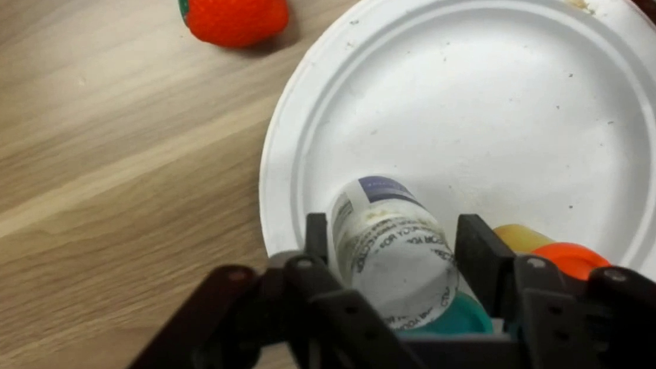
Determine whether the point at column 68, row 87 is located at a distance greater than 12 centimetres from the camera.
Yes.
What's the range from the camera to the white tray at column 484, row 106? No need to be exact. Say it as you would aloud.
Twenty-two centimetres.
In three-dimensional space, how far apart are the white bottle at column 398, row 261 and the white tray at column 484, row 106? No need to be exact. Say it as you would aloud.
Twelve centimetres.
